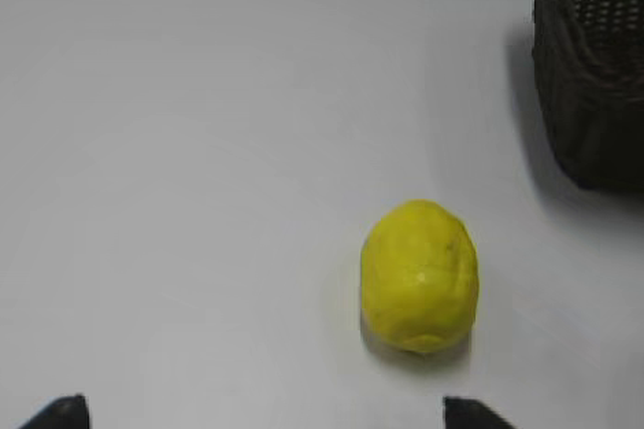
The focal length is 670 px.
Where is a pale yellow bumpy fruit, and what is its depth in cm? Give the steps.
Pixel: (421, 277)
Endpoints: (419, 199), (419, 354)
Size in the image = 354 - 199 = 155 px
Physical size ~ 7.6 cm
Depth = focal length * physical size / size in the image = 670 * 7.6 / 155 = 32.9 cm
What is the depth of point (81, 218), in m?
0.427
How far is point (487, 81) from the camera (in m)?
0.479
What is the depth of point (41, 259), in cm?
40.7
